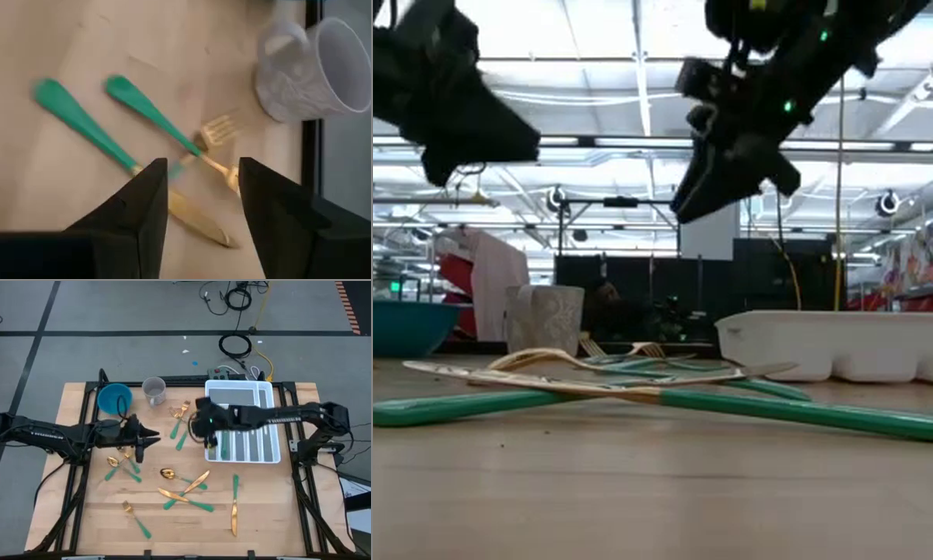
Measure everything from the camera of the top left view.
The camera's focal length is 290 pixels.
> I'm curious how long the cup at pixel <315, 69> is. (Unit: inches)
At its longest, the cup at pixel <315, 69> measures roughly 5.0 in.
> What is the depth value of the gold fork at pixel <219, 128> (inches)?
The camera is separated from the gold fork at pixel <219, 128> by 12.2 in.
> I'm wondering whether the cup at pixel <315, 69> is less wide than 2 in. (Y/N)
N.
